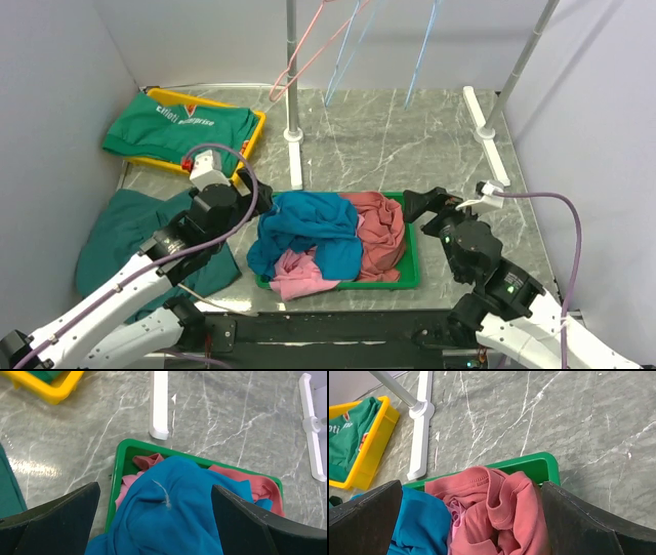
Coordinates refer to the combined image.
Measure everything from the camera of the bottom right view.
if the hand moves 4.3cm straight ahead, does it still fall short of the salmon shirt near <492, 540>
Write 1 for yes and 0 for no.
0
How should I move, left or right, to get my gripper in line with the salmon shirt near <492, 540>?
right
